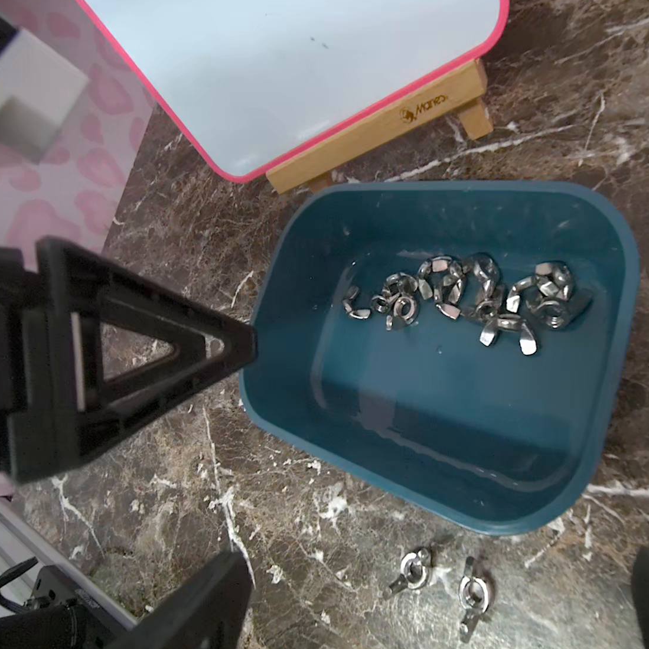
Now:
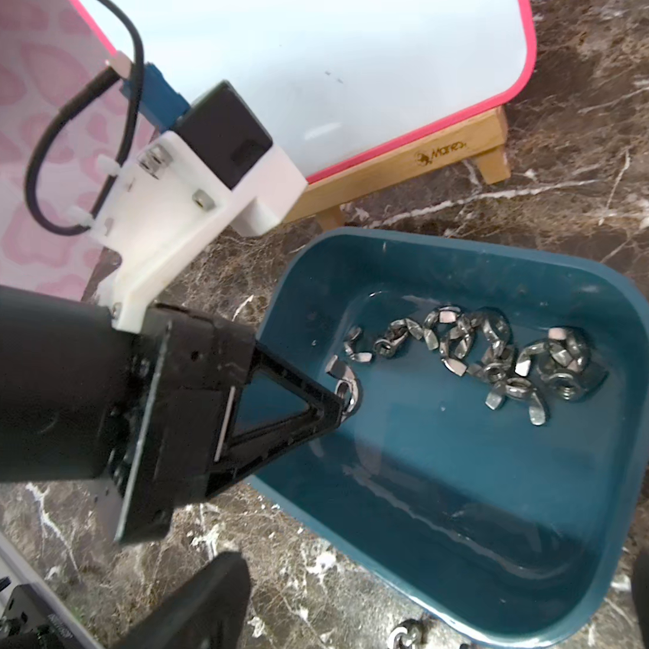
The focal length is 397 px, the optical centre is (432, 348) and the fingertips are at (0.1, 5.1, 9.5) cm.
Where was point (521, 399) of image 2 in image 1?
[512, 331]
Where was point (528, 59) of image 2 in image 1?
[502, 9]
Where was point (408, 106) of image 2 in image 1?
[391, 65]
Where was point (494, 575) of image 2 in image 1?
[492, 492]
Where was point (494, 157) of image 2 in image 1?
[476, 112]
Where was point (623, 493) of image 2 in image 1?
[601, 401]
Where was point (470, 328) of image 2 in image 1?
[461, 274]
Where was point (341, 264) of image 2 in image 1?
[334, 226]
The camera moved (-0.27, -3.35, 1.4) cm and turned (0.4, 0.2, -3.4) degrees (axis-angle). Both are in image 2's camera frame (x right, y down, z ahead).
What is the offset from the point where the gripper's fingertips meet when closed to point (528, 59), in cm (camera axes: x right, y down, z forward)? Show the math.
Match in image 1: (502, 9)
Lens distortion: small, but non-square pixels can throw off triangulation
Depth by eye ≈ 23.8 cm
Right of the camera ≈ 5.7 cm
Down from the camera ≈ -16.2 cm
From the fingertips = (right, down, depth) - fingertips = (5.7, -16.2, 23.8) - (0.1, 5.1, 9.5) = (5.6, -21.3, 14.3) cm
Would the fingertips close on that exact spot? no
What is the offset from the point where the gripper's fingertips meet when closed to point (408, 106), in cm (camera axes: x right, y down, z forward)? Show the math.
Match in image 1: (391, 65)
Lens distortion: small, but non-square pixels can throw off triangulation
Depth by eye ≈ 26.8 cm
Right of the camera ≈ -1.6 cm
Down from the camera ≈ -15.3 cm
From the fingertips = (right, down, depth) - fingertips = (-1.6, -15.3, 26.8) - (0.1, 5.1, 9.5) = (-1.7, -20.4, 17.3) cm
Would the fingertips close on that exact spot? no
